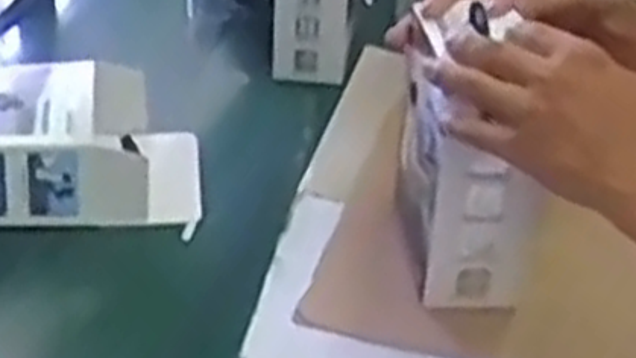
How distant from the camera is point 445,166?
80.4 cm

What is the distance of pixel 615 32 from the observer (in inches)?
37.83

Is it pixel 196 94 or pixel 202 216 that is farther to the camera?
pixel 196 94

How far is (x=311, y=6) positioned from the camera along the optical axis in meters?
1.150

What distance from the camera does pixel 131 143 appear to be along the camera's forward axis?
0.984m

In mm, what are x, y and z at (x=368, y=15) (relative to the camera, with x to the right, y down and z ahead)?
(57, -186, 1358)

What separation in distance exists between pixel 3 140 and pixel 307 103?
1.226ft

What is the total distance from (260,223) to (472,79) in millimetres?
250

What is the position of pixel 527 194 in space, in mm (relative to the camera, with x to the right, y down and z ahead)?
(133, 10, 764)

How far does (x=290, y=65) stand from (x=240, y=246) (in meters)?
0.328

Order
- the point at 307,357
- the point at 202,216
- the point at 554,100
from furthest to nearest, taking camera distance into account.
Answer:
the point at 202,216 > the point at 307,357 > the point at 554,100

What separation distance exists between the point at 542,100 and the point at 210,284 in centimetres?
30.0

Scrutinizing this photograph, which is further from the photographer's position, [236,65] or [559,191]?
[236,65]

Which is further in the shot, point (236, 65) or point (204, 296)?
point (236, 65)

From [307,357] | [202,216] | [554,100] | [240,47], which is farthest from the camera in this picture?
[240,47]

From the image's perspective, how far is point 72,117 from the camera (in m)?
0.932

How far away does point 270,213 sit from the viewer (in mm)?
933

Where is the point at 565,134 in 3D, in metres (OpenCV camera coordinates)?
(0.144, -0.026, 0.702)

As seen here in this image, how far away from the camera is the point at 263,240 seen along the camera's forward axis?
35.72 inches

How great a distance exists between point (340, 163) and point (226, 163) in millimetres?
99

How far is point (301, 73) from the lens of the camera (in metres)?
1.187

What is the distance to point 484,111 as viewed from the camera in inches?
29.31

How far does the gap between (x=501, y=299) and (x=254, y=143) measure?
28.8 centimetres
